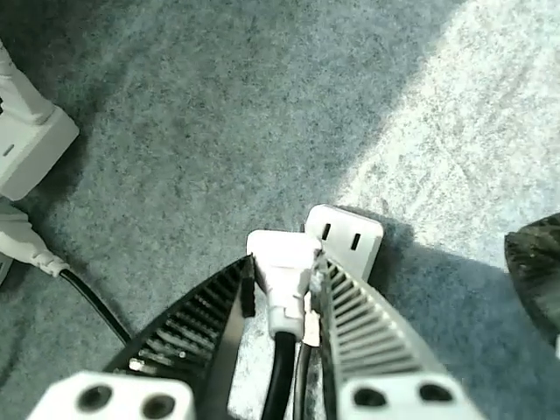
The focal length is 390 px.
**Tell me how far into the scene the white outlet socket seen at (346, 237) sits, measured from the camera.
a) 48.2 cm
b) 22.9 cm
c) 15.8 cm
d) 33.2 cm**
c) 15.8 cm

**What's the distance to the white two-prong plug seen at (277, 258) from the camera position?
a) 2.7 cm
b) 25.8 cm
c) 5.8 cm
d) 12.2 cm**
d) 12.2 cm

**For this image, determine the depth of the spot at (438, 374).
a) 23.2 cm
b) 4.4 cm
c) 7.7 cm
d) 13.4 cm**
c) 7.7 cm

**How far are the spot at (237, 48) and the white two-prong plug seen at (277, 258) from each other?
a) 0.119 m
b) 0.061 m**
a) 0.119 m

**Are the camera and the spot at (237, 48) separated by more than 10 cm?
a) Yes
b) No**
a) Yes

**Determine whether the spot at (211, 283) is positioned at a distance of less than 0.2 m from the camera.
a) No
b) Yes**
b) Yes

